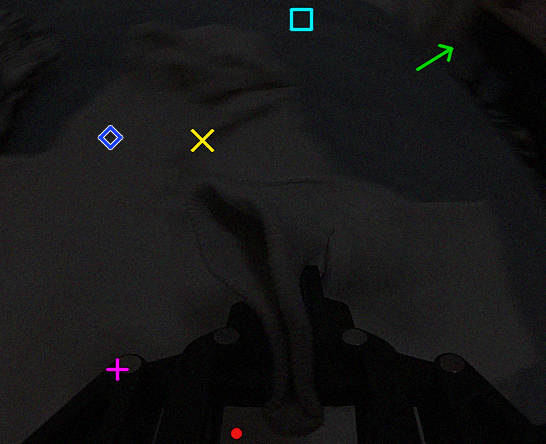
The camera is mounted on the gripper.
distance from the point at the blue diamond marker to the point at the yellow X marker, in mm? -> ~93 mm
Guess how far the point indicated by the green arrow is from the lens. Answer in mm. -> ~995 mm
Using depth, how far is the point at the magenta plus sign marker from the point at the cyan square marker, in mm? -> ~726 mm
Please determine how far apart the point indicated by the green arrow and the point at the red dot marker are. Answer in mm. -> ~1392 mm
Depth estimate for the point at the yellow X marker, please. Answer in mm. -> ~302 mm
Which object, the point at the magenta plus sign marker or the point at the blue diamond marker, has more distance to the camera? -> the point at the blue diamond marker
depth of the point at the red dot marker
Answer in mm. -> ~172 mm
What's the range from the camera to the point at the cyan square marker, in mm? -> ~596 mm
